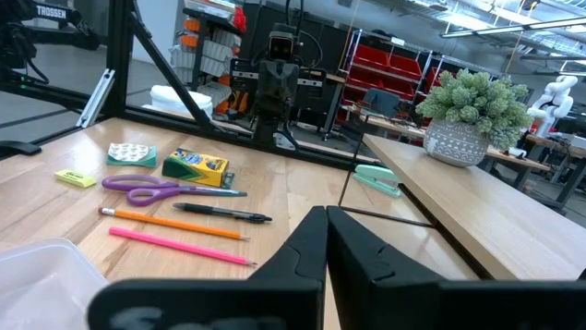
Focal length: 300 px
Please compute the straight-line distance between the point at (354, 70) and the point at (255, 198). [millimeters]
~4016 mm
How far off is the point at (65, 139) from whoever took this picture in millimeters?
~528 mm
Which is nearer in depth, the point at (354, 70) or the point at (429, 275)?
the point at (429, 275)
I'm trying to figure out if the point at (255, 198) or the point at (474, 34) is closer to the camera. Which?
the point at (255, 198)
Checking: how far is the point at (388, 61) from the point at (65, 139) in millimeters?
~4193 mm
